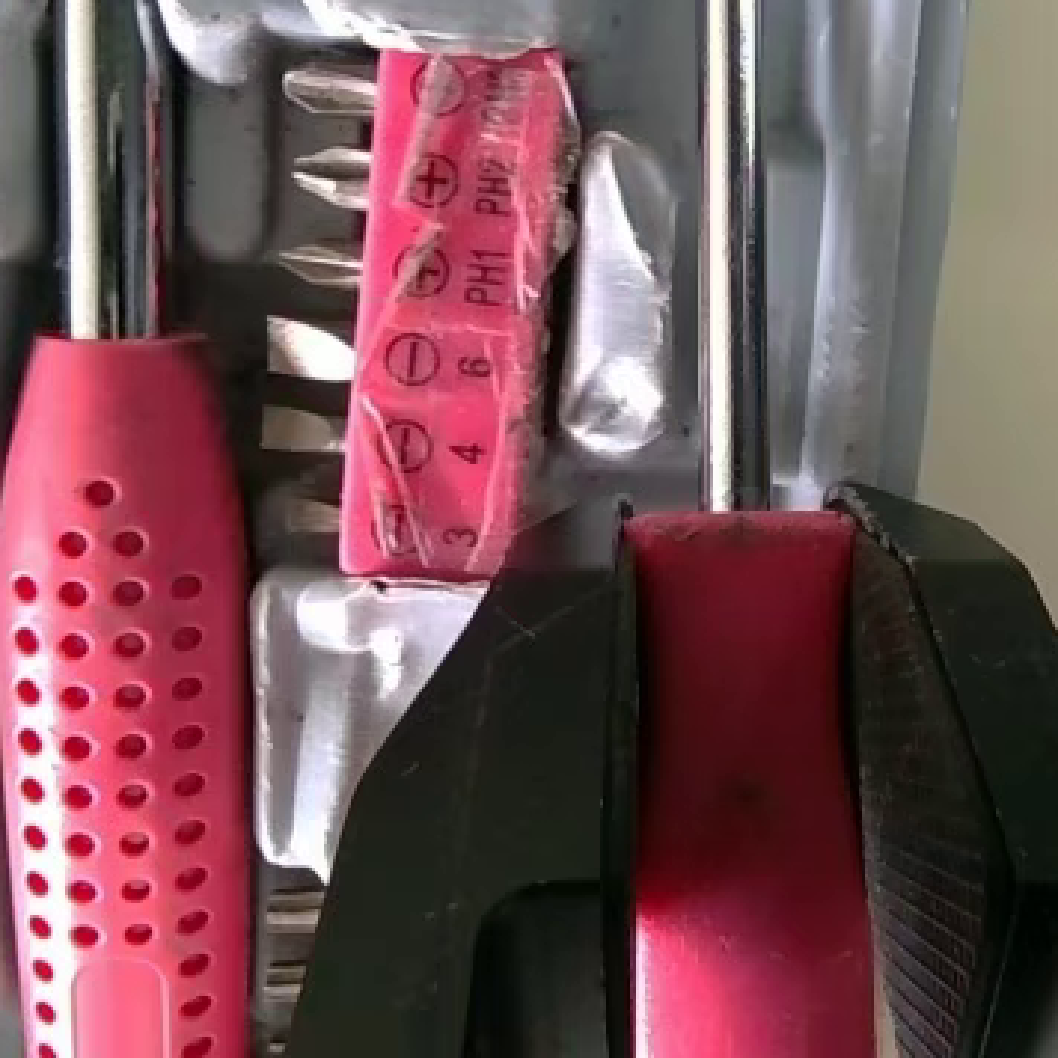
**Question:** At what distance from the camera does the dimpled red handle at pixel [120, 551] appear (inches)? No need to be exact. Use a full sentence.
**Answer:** The dimpled red handle at pixel [120, 551] appears at a camera distance of 4 in.

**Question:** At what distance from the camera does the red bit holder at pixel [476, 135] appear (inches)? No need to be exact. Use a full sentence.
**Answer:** The red bit holder at pixel [476, 135] appears at a camera distance of 4 in.

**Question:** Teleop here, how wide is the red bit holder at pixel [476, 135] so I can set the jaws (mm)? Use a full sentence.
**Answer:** The real-world width of the red bit holder at pixel [476, 135] is close to 16 mm.

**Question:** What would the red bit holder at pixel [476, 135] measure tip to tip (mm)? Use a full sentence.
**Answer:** The real-world length of the red bit holder at pixel [476, 135] comes to approximately 45 mm.

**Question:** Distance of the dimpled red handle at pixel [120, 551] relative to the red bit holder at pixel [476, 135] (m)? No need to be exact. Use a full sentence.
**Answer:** The dimpled red handle at pixel [120, 551] lies at a distance from the red bit holder at pixel [476, 135] of about 0.05 m.

